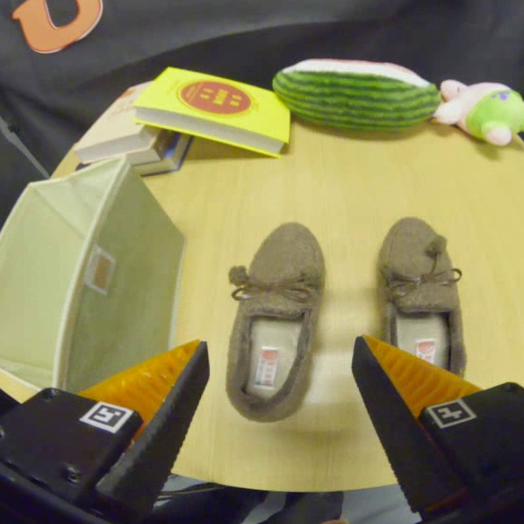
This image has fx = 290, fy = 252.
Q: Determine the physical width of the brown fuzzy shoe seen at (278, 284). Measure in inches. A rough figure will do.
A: It measures about 3in.
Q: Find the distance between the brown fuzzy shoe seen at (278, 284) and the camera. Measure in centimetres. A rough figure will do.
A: The camera is 26cm from the brown fuzzy shoe seen at (278, 284).
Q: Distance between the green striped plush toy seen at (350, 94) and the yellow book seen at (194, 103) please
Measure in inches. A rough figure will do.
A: Roughly 10in in a straight line.
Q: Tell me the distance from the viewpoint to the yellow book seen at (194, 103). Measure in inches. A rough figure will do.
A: 17in from the camera.
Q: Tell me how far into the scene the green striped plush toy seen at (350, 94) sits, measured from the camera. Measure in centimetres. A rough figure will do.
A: The depth is 40cm.
